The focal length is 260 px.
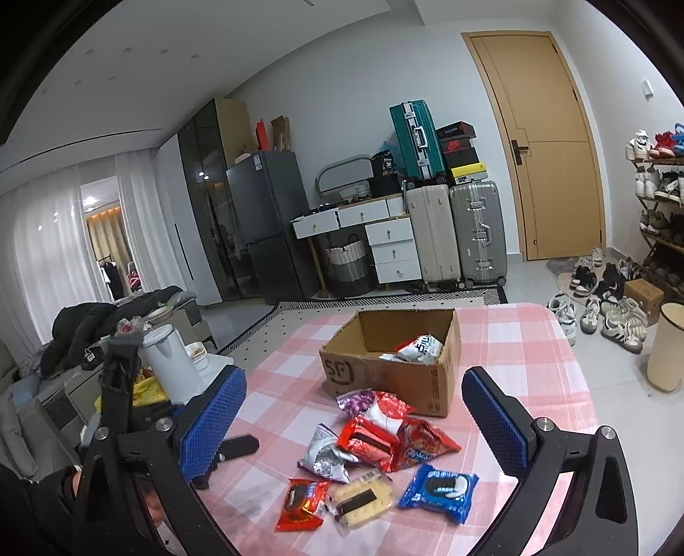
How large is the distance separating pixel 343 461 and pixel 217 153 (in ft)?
9.231

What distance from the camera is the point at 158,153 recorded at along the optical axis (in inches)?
93.76

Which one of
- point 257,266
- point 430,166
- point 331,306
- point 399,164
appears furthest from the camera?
point 257,266

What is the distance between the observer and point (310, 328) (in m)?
0.750

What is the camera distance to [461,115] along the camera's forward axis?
5.477 ft

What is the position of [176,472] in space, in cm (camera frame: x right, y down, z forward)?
(-4.5, 4.5, 4.4)

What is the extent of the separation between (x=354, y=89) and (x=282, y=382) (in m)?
2.458

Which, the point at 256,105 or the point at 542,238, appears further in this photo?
the point at 256,105

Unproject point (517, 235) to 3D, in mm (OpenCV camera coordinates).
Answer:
(1405, -530, 1919)

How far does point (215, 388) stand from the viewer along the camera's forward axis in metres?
0.084

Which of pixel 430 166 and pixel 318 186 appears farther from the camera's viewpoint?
pixel 318 186

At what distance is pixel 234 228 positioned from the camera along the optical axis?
2434mm

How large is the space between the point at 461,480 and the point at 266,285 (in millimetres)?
2479

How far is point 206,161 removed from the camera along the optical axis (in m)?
2.184

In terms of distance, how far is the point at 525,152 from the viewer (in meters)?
1.598

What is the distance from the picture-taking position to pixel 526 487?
4.0cm

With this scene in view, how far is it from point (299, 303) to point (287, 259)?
1.363 feet

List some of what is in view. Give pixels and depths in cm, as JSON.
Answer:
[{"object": "white snack bag", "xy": [420, 347], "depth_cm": 41.1}, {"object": "silver bag", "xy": [322, 456], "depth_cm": 27.5}, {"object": "red cookie packet", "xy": [368, 443], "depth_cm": 28.5}, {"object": "red-and-white packet", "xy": [390, 410], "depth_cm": 31.8}, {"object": "purple packet", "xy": [356, 402], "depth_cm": 34.9}, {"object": "red pie packet", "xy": [299, 502], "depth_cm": 22.9}]
